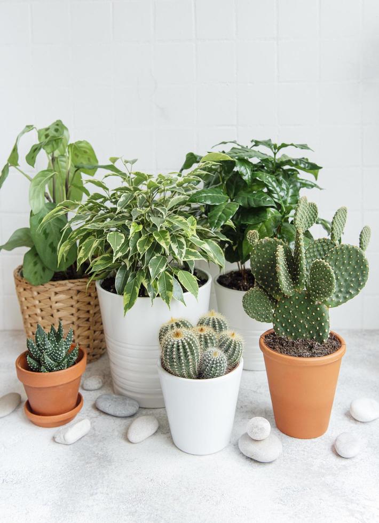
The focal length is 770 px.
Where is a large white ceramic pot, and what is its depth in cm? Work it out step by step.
Location: (142, 340)
Endpoints: (117, 393), (204, 270)
Size in the image = √((204 − 117)² + (393 − 270)²) = 151 px
True size ≈ 20.0 cm
Depth = focal length × true size / size in the image = 770 × 20.0 / 151 = 102.0 cm
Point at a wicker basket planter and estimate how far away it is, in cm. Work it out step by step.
Location: (63, 310)
Endpoints: (14, 281), (103, 333)
Size in the image = √((103 − 14)² + (333 − 281)²) = 103 px
True size ≈ 15.3 cm
Depth = focal length × true size / size in the image = 770 × 15.3 / 103 = 114.4 cm
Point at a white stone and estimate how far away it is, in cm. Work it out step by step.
Location: (260, 448)
Endpoints: (238, 445), (281, 450)
Size in the image = √((281 − 238)² + (450 − 445)²) = 43 px
True size ≈ 5.3 cm
Depth = focal length × true size / size in the image = 770 × 5.3 / 43 = 94.9 cm
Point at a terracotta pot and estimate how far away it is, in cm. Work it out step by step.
Location: (302, 389)
Endpoints: (271, 329), (306, 438)
Size in the image = √((306 − 271)² + (438 − 329)²) = 114 px
True size ≈ 14.3 cm
Depth = focal length × true size / size in the image = 770 × 14.3 / 114 = 96.6 cm
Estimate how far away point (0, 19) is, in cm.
119.5
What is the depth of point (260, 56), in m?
1.188
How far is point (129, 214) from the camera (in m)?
1.009
